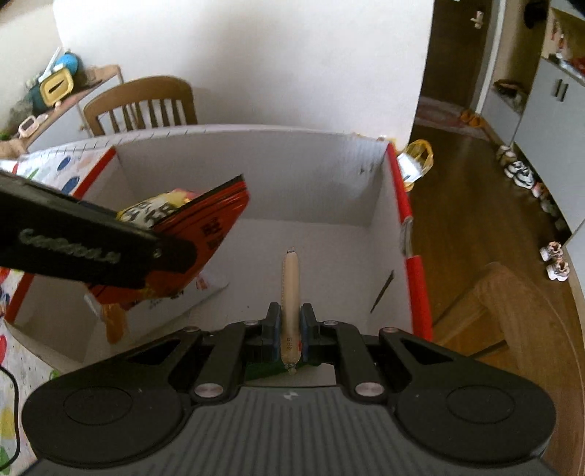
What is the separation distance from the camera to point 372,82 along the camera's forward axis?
87.3 cm

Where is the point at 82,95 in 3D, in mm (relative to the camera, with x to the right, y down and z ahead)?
(-820, -590, 723)

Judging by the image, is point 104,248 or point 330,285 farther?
point 330,285

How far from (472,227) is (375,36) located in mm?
1067

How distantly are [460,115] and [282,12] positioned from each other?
2.165 metres

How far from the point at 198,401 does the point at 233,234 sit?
0.785ft

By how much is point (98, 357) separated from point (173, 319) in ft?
0.306

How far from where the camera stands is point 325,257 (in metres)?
0.262

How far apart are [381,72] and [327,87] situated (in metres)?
0.222

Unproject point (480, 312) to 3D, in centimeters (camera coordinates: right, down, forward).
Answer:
(23.3, 8.4, 26.9)

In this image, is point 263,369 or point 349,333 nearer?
point 349,333

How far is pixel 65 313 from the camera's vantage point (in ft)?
0.580

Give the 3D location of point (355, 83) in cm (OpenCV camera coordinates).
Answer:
(25.0, -61.0, 88.7)

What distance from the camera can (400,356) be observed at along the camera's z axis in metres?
0.068

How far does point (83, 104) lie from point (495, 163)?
2545mm

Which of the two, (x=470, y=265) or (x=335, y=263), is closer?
(x=335, y=263)

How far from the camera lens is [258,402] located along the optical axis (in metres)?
0.052

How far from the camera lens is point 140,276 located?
0.087 meters

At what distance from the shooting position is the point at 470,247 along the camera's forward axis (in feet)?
3.814

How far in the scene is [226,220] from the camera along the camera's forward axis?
15.9cm

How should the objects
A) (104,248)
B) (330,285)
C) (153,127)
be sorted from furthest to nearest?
(153,127) → (330,285) → (104,248)

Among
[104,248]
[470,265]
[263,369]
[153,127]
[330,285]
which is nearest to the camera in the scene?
[104,248]

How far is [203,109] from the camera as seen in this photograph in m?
1.051
